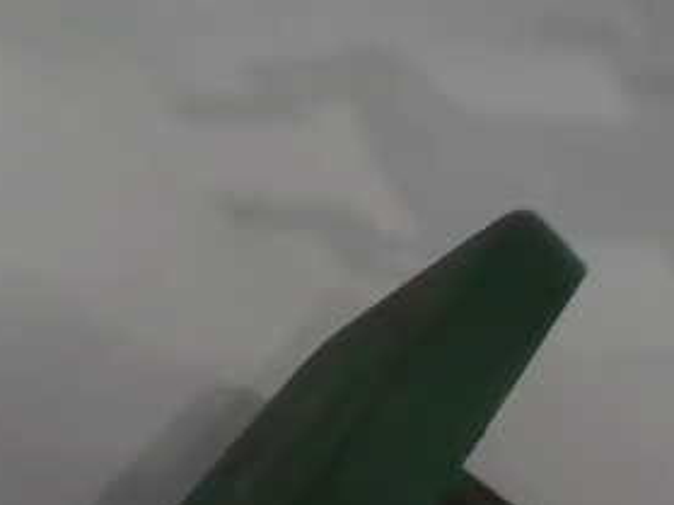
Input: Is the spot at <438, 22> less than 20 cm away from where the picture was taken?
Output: No
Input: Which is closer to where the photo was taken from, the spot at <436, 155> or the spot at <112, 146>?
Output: The spot at <112, 146>
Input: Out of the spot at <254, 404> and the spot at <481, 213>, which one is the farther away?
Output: The spot at <481, 213>
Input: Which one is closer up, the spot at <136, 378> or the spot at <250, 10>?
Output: The spot at <136, 378>
